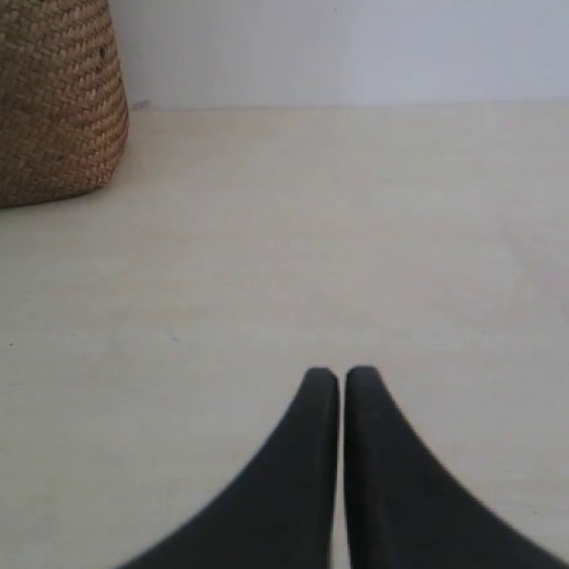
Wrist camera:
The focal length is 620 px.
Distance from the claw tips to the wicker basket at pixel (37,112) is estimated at 0.43 metres.
